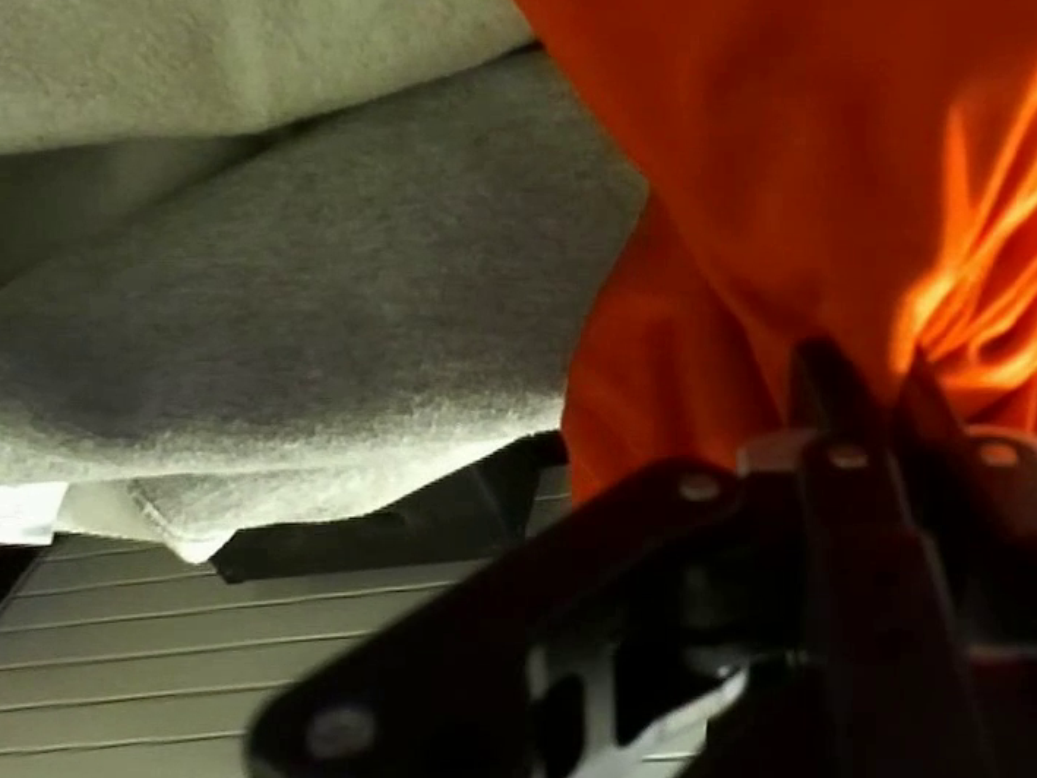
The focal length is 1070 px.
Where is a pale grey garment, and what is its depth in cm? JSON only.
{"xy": [272, 356], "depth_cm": 26.6}
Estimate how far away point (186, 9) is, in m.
0.283
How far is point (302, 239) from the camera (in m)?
0.282
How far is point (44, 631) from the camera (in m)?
1.534
